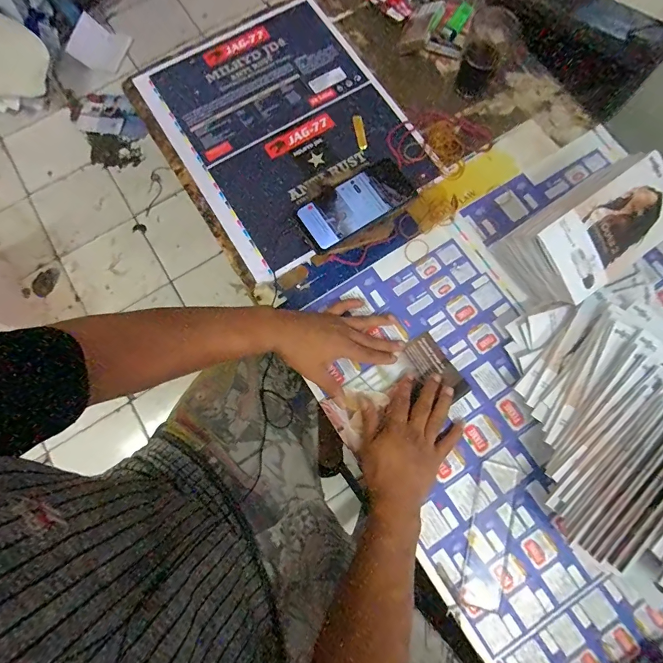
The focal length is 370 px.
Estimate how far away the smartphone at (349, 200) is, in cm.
50.0
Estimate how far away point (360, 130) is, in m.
0.577
